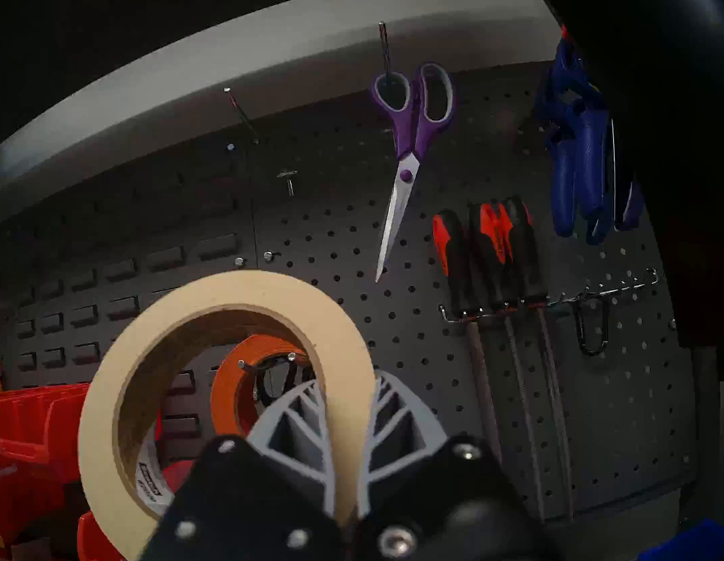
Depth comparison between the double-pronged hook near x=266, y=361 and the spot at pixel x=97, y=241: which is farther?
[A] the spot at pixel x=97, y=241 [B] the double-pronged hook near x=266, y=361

A

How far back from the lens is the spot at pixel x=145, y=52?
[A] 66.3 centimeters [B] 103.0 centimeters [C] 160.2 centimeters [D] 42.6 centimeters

D

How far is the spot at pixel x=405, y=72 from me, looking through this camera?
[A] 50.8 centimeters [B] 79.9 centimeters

A

